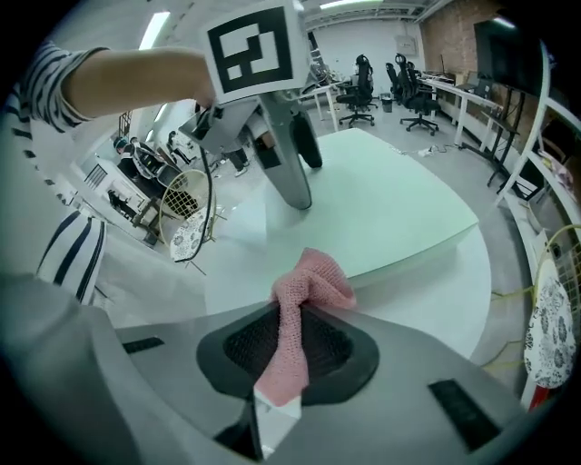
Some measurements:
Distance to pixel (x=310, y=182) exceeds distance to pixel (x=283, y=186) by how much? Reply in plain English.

The range offset of pixel (x=310, y=182) beyond pixel (x=283, y=186) is 55 millimetres.

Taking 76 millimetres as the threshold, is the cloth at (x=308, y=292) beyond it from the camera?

Yep

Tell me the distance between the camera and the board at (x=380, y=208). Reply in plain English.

The distance between the lens and the board at (x=380, y=208) is 129 millimetres.

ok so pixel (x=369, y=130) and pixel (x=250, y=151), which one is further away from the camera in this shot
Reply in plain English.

Of pixel (x=369, y=130) and pixel (x=250, y=151), the camera is farther from pixel (x=250, y=151).

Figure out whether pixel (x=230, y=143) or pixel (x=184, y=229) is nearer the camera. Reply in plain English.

Looking at pixel (x=184, y=229) and pixel (x=230, y=143), the camera sits closer to pixel (x=230, y=143).

